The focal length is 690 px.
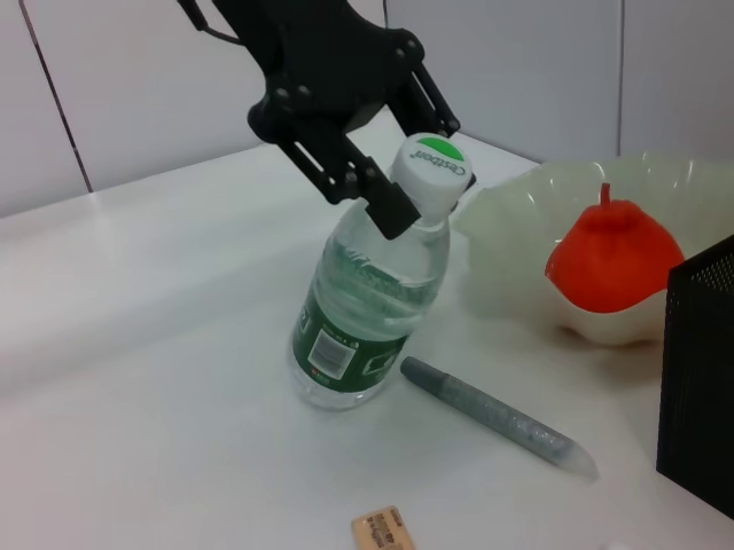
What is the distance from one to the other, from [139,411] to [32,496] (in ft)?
0.244

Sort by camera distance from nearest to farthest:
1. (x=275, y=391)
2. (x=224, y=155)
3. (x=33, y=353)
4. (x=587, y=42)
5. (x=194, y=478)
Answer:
(x=194, y=478) → (x=275, y=391) → (x=33, y=353) → (x=587, y=42) → (x=224, y=155)

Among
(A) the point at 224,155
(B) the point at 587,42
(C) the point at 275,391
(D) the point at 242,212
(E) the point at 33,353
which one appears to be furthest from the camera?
(A) the point at 224,155

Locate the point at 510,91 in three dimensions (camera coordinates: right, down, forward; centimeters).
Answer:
(13.5, -18.4, 69.1)

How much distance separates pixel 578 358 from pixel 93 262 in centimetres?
43.5

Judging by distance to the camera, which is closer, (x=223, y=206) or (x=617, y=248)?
(x=617, y=248)

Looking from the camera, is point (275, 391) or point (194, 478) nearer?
point (194, 478)

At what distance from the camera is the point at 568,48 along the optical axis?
59.7cm

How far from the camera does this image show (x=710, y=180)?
0.491m

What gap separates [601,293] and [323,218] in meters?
0.309

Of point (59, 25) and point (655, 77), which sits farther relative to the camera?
point (59, 25)

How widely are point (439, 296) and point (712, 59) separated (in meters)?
0.245

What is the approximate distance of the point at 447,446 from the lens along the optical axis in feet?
1.194

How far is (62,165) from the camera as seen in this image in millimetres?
785

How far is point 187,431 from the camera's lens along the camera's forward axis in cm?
40.4

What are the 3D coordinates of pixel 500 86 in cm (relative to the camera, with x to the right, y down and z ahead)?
(12.7, -19.2, 70.4)

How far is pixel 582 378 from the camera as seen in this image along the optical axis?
0.398 metres

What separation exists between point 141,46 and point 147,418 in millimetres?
503

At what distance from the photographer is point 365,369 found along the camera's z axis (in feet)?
1.203

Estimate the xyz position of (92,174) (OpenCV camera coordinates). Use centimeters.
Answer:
(-32.4, -11.7, 80.4)

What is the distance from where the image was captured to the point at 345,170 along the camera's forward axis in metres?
0.295

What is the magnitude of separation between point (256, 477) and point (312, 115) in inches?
7.47

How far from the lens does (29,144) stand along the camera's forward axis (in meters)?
0.762
